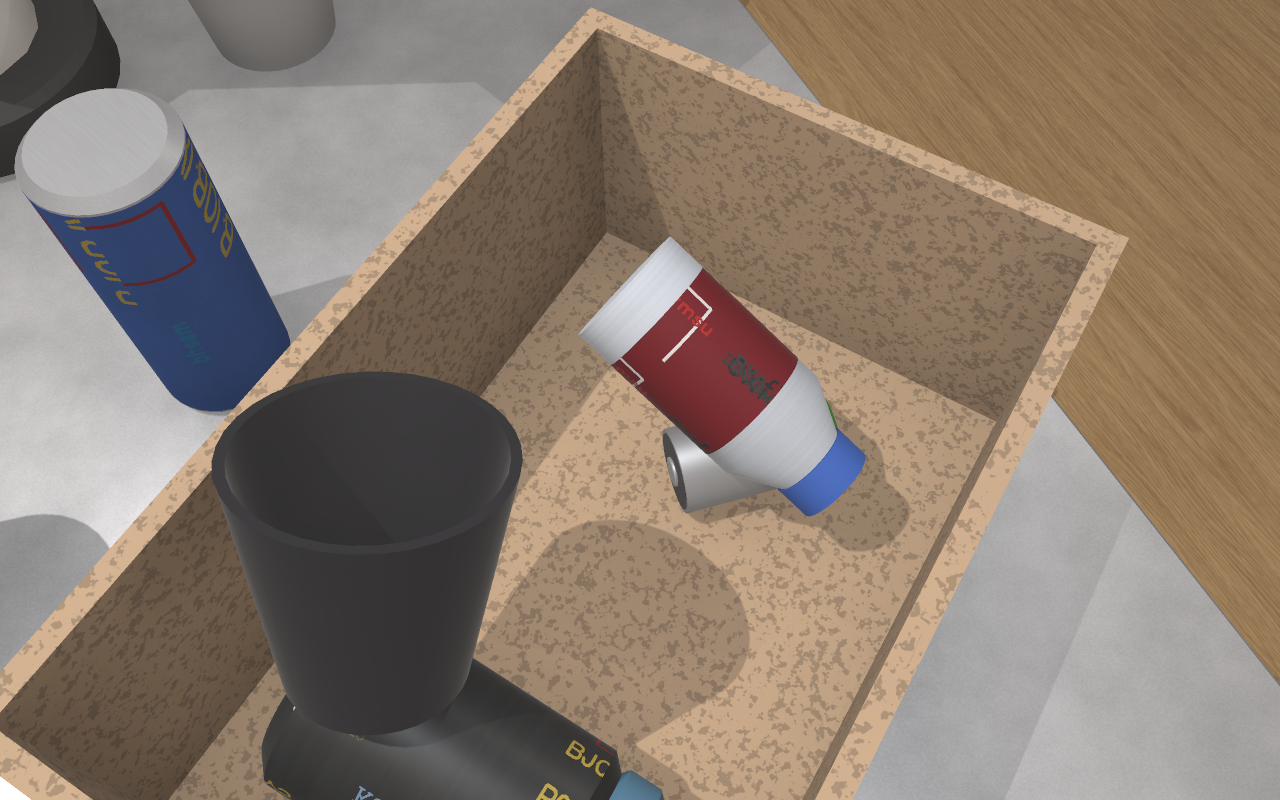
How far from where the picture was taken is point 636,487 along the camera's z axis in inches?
17.53

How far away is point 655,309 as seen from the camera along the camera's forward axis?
1.210 ft

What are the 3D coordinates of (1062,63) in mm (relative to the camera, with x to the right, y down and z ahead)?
(572, -456, 1547)

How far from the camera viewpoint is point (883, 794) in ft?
1.285

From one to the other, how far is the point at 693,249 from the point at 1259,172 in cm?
125.8

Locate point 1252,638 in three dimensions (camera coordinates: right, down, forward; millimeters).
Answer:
(620, 241, 1155)

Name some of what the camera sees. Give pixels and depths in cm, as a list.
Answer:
- cup (364, 488): 33.1 cm

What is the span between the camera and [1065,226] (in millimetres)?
360

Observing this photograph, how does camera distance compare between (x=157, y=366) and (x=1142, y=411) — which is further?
(x=1142, y=411)

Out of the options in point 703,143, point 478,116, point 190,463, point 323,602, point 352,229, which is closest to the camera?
point 323,602

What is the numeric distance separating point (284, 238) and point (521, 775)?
0.936 feet

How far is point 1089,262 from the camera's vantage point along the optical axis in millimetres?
354

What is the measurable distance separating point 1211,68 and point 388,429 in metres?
1.549

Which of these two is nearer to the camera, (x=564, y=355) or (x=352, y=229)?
(x=564, y=355)

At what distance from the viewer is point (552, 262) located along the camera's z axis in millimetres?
467

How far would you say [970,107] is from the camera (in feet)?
4.949

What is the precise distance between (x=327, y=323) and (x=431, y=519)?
2.65 inches

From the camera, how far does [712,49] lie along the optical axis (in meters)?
0.565
